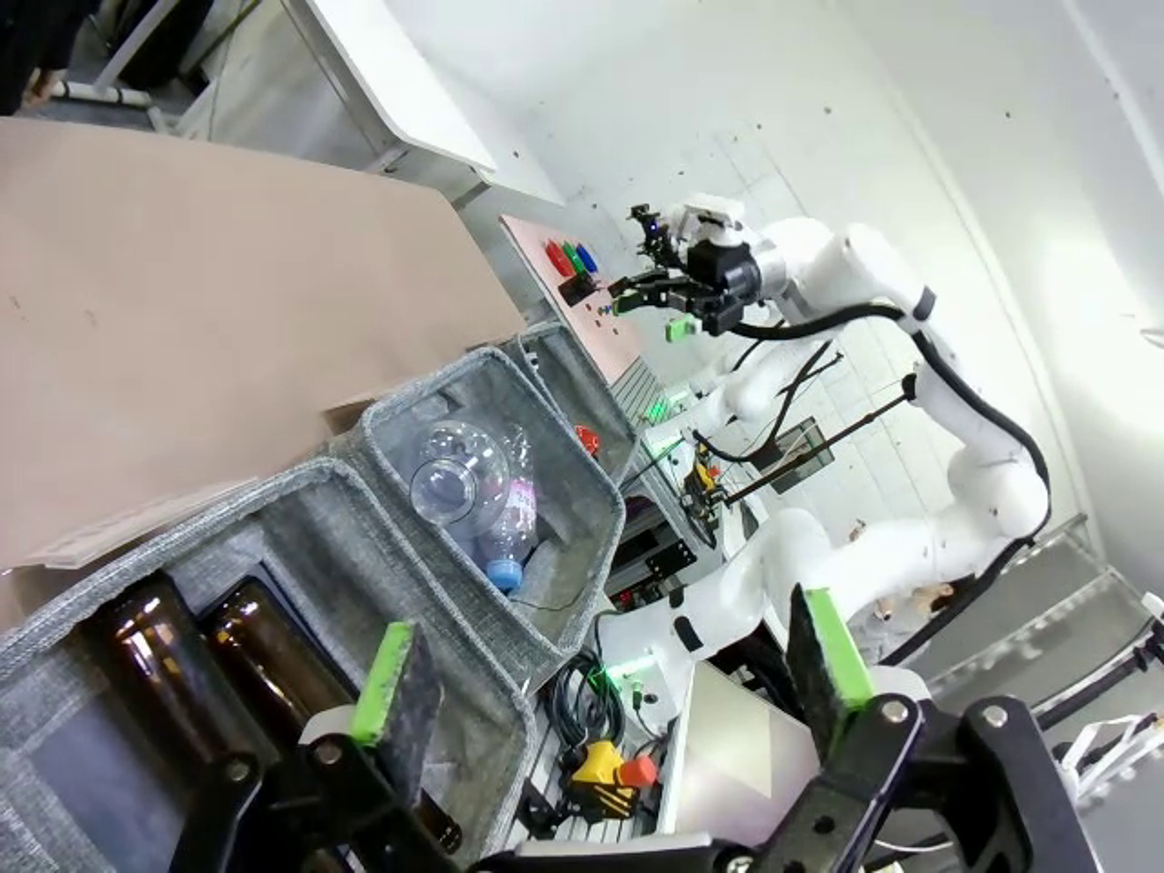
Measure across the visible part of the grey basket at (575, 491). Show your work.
Real span ≈ 22.3 cm
Edges: (409, 385), (590, 615)
Span in pixels = √((590 − 409)² + (615 − 385)²) = 293 px
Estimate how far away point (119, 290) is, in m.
0.356
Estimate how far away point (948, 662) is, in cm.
307.6
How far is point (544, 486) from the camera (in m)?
0.701
